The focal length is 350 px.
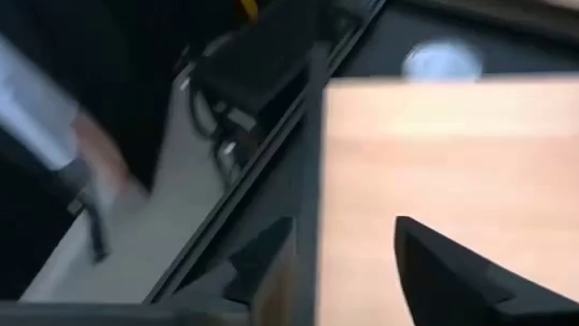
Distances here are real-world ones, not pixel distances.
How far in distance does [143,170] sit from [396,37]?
107.2 centimetres

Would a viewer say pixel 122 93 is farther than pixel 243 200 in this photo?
Yes

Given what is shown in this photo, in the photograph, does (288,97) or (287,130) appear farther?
(288,97)

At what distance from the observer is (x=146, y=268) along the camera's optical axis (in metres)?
1.241

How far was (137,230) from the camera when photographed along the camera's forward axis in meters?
1.319

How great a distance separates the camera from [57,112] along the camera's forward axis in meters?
1.017

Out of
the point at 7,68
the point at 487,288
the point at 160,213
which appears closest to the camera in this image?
the point at 487,288

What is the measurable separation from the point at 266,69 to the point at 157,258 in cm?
79.5

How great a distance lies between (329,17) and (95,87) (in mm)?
834

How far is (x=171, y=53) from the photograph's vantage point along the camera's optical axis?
1626mm

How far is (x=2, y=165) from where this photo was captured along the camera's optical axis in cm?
105.3

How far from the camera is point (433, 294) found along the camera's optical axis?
0.076 metres

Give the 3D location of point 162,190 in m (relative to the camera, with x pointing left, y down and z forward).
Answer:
(0.491, 0.108, 1.384)

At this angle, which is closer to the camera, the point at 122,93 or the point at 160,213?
the point at 122,93

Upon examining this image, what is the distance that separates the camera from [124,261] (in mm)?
1267

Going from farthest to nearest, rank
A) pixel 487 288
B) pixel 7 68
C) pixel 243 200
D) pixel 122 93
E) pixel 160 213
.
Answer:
pixel 160 213, pixel 122 93, pixel 7 68, pixel 243 200, pixel 487 288

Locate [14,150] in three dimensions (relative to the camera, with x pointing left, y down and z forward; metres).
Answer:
(0.784, -0.034, 1.044)

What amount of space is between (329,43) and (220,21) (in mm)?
1331

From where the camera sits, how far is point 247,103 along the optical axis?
2.693 feet

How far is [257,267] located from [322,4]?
0.498 meters

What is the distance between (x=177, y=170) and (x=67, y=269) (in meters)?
0.516

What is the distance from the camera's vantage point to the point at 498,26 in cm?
45.9

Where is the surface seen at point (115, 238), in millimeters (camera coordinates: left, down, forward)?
(641, 279, 1322)
